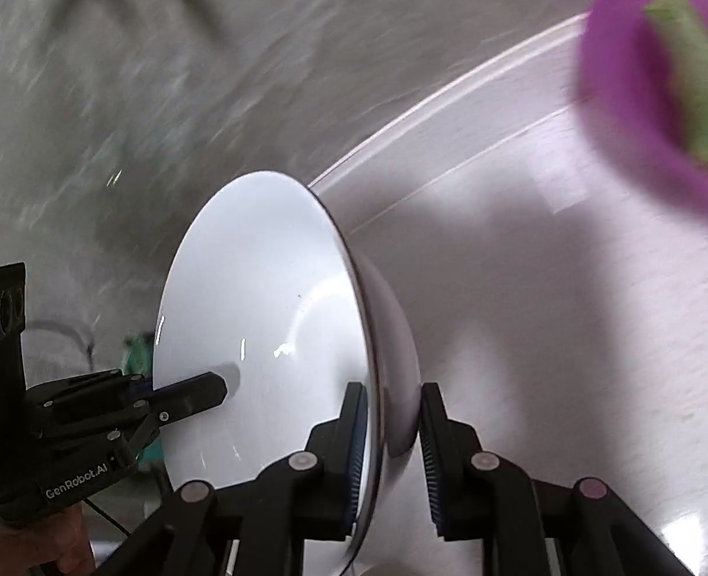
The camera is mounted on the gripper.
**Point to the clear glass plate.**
no clear glass plate visible

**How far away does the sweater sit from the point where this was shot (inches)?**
not in the image

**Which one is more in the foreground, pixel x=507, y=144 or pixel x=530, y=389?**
pixel x=530, y=389

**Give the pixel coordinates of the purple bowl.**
x=651, y=73

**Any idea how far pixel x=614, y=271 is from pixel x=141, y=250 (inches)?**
15.6

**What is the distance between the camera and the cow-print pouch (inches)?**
no cow-print pouch in this image

